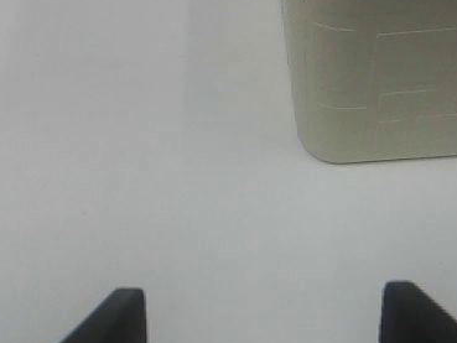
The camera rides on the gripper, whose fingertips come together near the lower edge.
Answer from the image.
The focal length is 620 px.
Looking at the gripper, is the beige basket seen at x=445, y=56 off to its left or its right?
I'd say right.
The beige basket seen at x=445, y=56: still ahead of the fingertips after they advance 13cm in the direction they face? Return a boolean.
True
